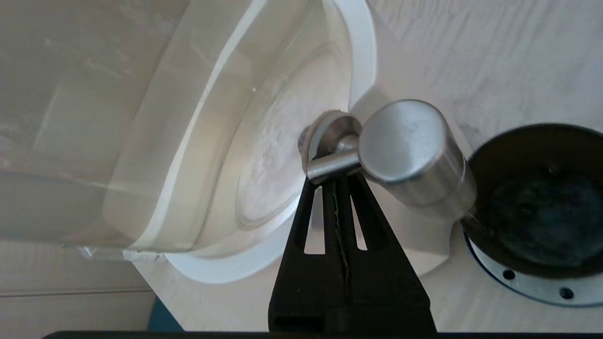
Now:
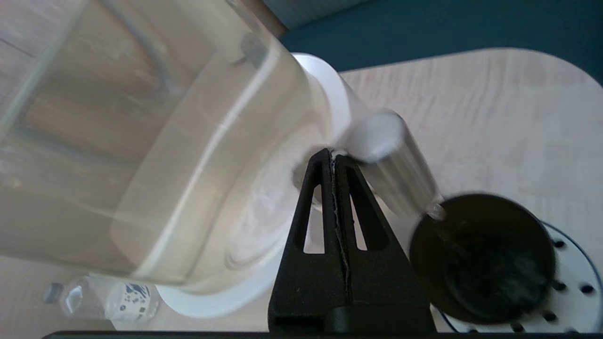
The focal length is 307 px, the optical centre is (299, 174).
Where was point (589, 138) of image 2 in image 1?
out of view
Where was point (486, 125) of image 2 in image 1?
[533, 45]
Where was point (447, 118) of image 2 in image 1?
[484, 39]
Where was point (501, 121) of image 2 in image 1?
[551, 38]
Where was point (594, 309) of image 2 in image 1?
out of view
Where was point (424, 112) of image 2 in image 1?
[456, 32]
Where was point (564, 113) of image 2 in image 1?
out of view
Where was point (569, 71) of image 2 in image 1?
out of view
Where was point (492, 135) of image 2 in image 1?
[538, 56]
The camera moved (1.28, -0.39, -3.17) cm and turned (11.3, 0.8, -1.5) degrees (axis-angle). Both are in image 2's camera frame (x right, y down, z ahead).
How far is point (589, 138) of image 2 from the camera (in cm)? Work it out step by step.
Match in image 1: out of view, so can't triangulate
Depth ≈ 29.4 cm
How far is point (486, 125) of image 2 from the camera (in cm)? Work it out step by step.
Match in image 1: (533, 45)
Lens distortion: small
Corrected for the turn = (533, 45) rotated by (-11.3, -0.8, 1.5) degrees = (516, 118)
Shift in x = 516 − 486 = 30 px
Pixels from centre = 516 − 299 = 217 px
Depth = (focal length × move right − pixels from centre × move ahead) / shift = (307 × 1.28 − 217 × (-3.17)) / 30 = (392.96 − (-687.89)) / 30 = 1080.85 / 30 = 36.0 cm
